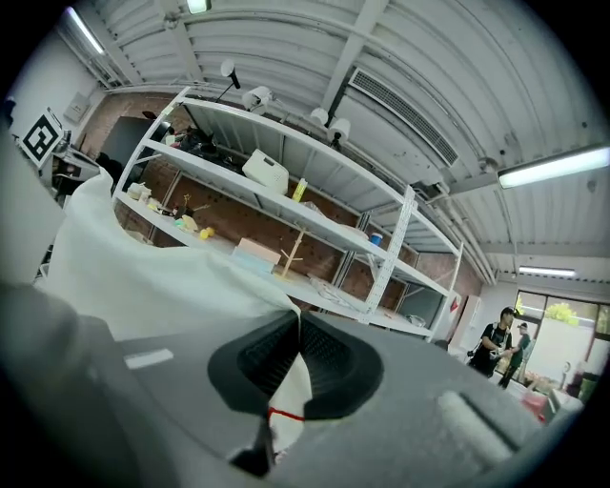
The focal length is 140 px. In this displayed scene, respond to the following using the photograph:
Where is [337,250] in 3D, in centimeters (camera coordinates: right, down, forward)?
(37.0, 9.2, 146.4)

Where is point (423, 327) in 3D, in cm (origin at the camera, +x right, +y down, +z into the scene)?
(116.0, 82.4, 101.0)

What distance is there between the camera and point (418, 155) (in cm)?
105.7

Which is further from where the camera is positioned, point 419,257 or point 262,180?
point 419,257

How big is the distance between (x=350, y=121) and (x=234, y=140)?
1.095 metres

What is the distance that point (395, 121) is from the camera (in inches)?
36.80

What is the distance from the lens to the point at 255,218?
1.329 metres

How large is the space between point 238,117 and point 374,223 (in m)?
1.571

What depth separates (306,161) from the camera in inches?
39.45

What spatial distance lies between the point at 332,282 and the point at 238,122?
61.98 inches

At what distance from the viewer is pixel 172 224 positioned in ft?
2.138

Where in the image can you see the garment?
(125, 262)

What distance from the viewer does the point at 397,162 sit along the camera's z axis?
1283mm

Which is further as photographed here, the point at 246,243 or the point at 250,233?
the point at 250,233

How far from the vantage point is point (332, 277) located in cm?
146.0

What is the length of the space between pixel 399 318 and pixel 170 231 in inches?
73.11

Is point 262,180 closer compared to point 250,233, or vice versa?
point 262,180

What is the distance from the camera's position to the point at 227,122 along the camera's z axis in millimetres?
831
